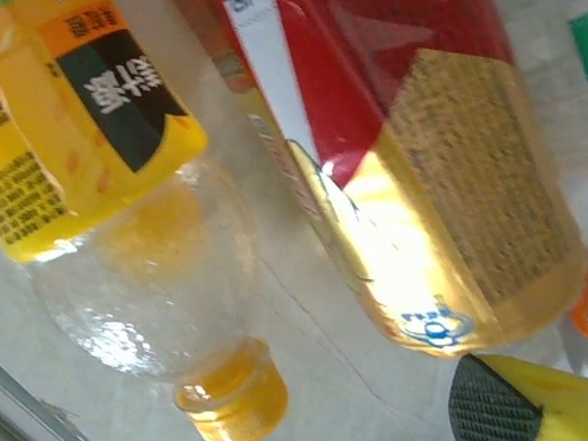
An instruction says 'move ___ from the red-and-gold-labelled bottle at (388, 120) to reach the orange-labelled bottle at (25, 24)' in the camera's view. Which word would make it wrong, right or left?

right

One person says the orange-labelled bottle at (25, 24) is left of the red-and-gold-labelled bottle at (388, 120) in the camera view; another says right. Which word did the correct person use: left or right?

left

